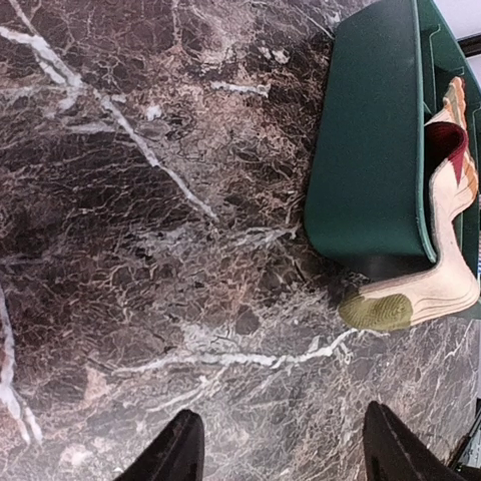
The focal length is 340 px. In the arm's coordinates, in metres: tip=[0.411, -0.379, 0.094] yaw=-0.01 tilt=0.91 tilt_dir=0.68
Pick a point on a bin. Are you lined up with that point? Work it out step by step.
Bin: pixel (365, 150)
Spot straight below the gripper: (163, 369)
Gap right in the picture ≈ 0.091 m
Gap up in the picture ≈ 0.111 m
Picture right, in the arm's axes = (cos(yaw), sin(yaw)) = (cos(-0.01), sin(-0.01)) = (1.000, -0.010)
Picture up, in the arm's axes = (-sin(yaw), cos(yaw)) = (0.010, 1.000)
Move = gap right × picture right + gap up × picture up = 0.091 × (1.000, -0.010) + 0.111 × (0.010, 1.000) = (0.092, 0.110) m
Goal = tip + move = (0.411, -0.379) + (0.092, 0.110) = (0.503, -0.269) m
Distance to move = √(0.092² + 0.110²) = 0.143 m
Lined up (within 0.02 m)? 0.143 ≥ 0.02, so no
